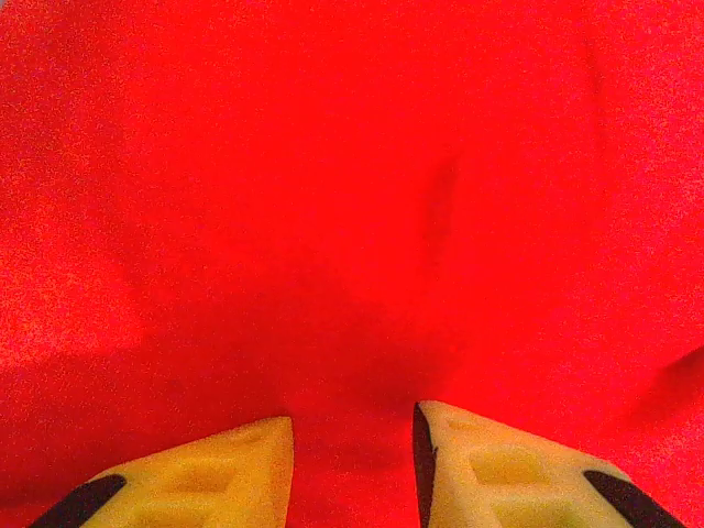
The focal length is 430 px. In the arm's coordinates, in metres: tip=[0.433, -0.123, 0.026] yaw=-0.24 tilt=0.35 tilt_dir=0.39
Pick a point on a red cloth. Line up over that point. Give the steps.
Red cloth: pixel (331, 215)
Spot straight below the gripper: (344, 408)
Offset right in the picture: about -0.001 m
Offset up in the picture: about 0.045 m
Picture right, in the arm's axes = (cos(yaw), sin(yaw)) = (cos(-0.24), sin(-0.24)) = (0.971, -0.238)
Picture up, in the arm's axes = (-sin(yaw), cos(yaw)) = (0.238, 0.971)
Move = offset right * picture right + offset up * picture up = -0.001 * (0.971, -0.238) + 0.045 * (0.238, 0.971) = (0.010, 0.044) m
Target = tip + move = (0.433, -0.123) + (0.010, 0.044) = (0.443, -0.079) m
Distance to move = sqrt(0.010^2 + 0.044^2) = 0.045 m
Lined up already (within 0.02 m)? 0.045 >= 0.02, so no
